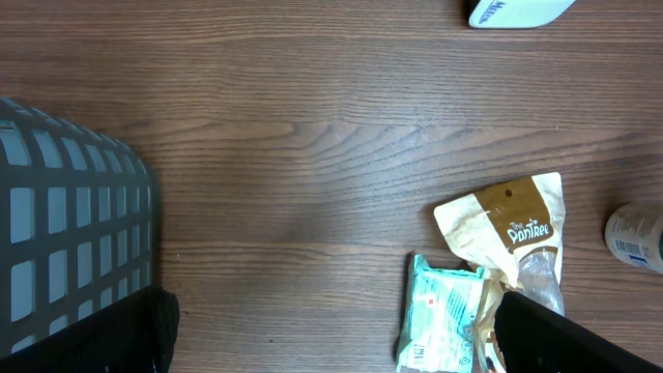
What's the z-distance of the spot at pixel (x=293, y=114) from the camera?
344 mm.
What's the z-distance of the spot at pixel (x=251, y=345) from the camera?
349 mm.
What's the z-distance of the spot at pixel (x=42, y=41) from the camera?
334 mm.
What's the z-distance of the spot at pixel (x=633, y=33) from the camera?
354 mm.
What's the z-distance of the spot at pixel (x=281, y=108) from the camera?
344 mm.
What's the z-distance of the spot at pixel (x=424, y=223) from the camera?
352 mm.
